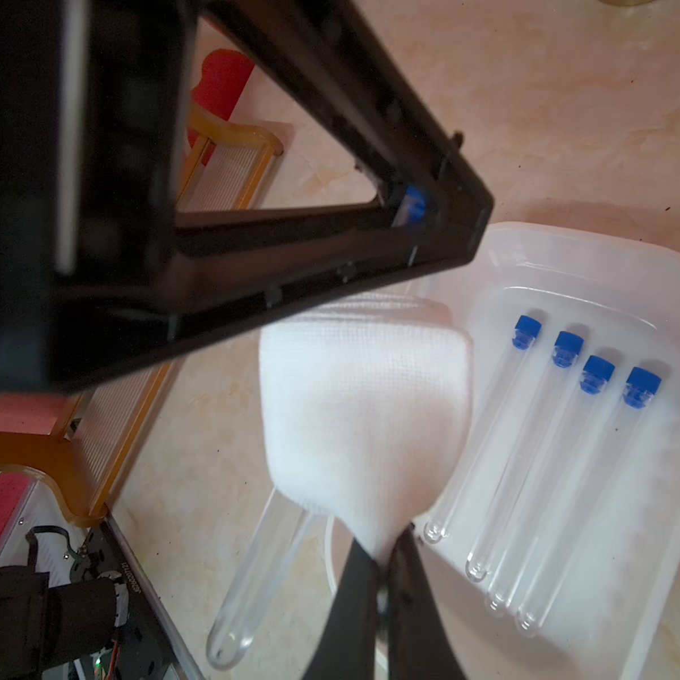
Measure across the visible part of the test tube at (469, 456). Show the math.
Real span ~ 16.4 cm
Edges: (430, 543), (532, 318)
Span in the image = sqrt((532 - 430)**2 + (543 - 318)**2) = 247 px
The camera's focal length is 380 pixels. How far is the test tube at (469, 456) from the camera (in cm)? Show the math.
Distance = focal length * real span / span in the image = 380 * 16.4 / 247 = 25.2 cm
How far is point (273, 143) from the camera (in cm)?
48.7
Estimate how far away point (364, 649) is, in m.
0.06
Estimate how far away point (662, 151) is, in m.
0.27
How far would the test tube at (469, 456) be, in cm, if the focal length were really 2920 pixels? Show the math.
Distance = focal length * real span / span in the image = 2920 * 16.4 / 247 = 193.9 cm
